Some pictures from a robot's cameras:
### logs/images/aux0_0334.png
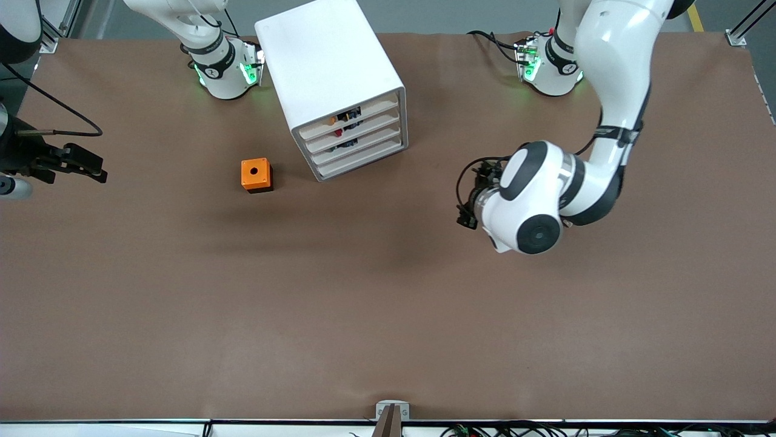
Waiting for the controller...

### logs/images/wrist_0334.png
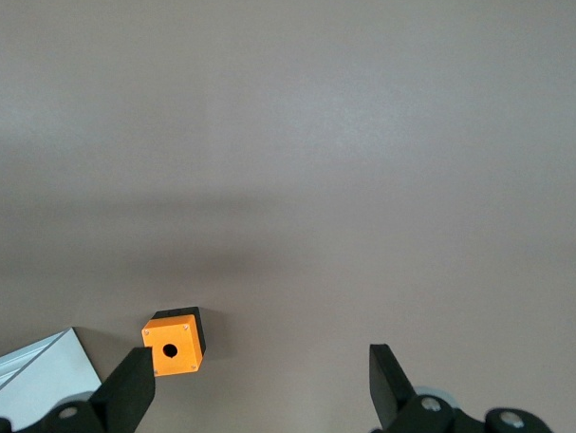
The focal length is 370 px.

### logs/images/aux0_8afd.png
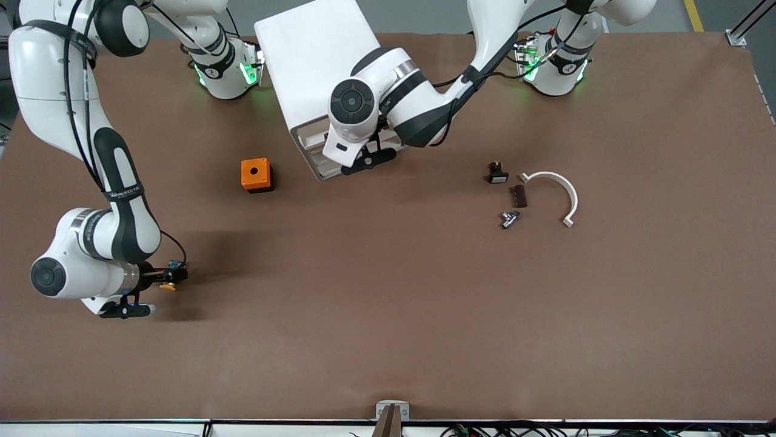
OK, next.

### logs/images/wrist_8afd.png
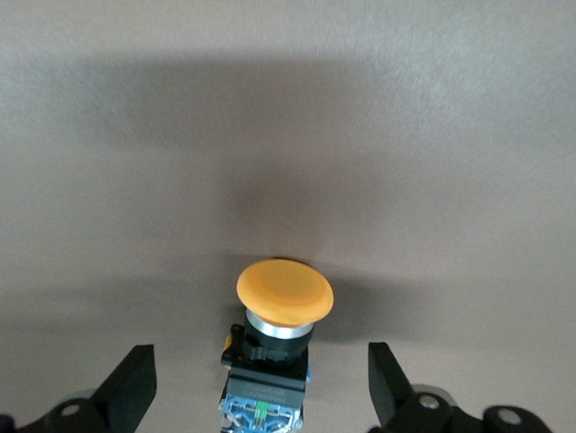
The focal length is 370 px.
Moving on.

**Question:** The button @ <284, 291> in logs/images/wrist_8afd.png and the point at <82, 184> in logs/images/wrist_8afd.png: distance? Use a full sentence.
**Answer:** A straight line from the button @ <284, 291> in logs/images/wrist_8afd.png to the point at <82, 184> in logs/images/wrist_8afd.png would be 10.0 cm long.

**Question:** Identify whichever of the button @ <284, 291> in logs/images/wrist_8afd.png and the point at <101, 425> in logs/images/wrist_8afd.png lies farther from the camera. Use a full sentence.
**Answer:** Comparing how far the button @ <284, 291> in logs/images/wrist_8afd.png and the point at <101, 425> in logs/images/wrist_8afd.png are from the camera, the farther is the button @ <284, 291> in logs/images/wrist_8afd.png.

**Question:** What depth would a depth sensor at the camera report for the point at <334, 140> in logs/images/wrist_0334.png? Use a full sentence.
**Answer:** The z-distance from the camera to the point at <334, 140> in logs/images/wrist_0334.png is 55.4 cm.

